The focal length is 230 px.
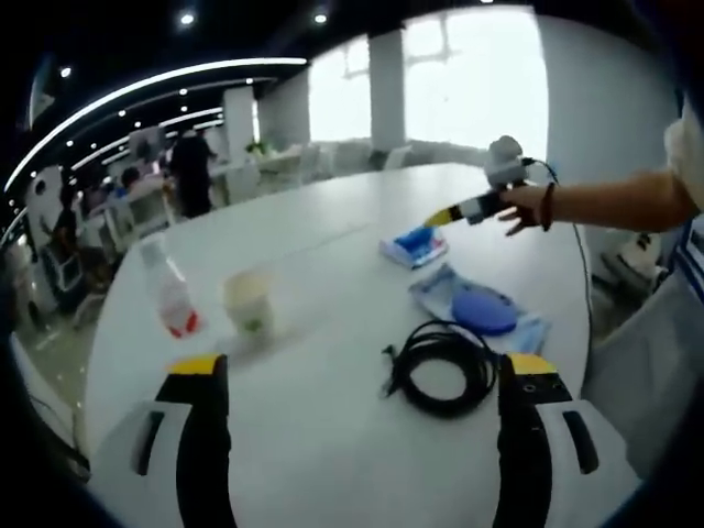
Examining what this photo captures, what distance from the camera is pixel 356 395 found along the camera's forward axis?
217 mm

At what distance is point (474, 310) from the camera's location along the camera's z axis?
299 millimetres

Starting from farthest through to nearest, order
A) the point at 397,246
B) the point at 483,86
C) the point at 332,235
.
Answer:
the point at 483,86 → the point at 332,235 → the point at 397,246

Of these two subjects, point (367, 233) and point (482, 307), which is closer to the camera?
point (482, 307)

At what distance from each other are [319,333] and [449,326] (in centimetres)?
17.4

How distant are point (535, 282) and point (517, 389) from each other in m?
0.413

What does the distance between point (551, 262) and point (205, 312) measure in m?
0.731

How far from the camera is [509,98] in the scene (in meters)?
1.515

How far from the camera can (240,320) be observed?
9.61 inches

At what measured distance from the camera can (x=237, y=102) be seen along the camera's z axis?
3980 mm

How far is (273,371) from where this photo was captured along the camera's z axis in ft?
0.791

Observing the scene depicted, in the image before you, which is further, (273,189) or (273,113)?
(273,113)

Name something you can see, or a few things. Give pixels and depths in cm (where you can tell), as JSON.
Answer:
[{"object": "white bench", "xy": [330, 440], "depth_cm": 17.1}, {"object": "clear plastic bottle", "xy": [171, 288]}, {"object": "pale cup", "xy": [250, 300], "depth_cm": 24.2}, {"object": "coiled black cable", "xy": [442, 365]}, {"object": "blue tissue pack", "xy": [415, 245], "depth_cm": 46.5}]

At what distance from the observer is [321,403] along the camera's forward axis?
0.686 feet

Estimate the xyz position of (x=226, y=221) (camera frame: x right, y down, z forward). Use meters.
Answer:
(-0.474, -0.126, 0.712)

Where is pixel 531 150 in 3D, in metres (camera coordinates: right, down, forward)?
(1.613, -1.018, 1.601)

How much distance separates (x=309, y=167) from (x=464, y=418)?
2.729 meters

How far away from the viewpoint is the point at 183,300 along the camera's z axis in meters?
0.194
